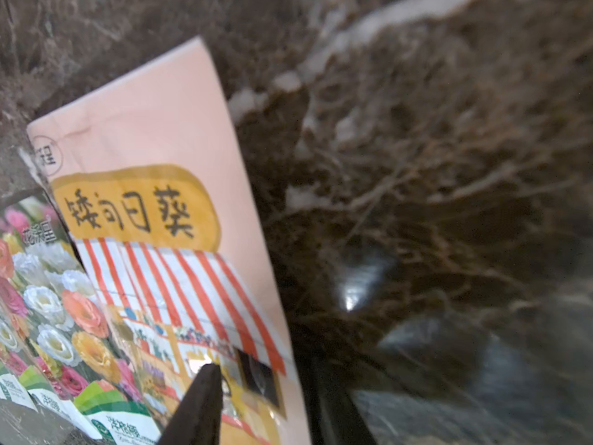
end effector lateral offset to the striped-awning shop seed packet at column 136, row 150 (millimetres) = 39 to the left
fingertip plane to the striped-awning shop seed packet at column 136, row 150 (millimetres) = 26
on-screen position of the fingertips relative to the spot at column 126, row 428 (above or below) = above
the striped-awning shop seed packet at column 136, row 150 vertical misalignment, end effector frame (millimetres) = 60 up
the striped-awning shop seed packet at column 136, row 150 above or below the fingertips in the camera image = above
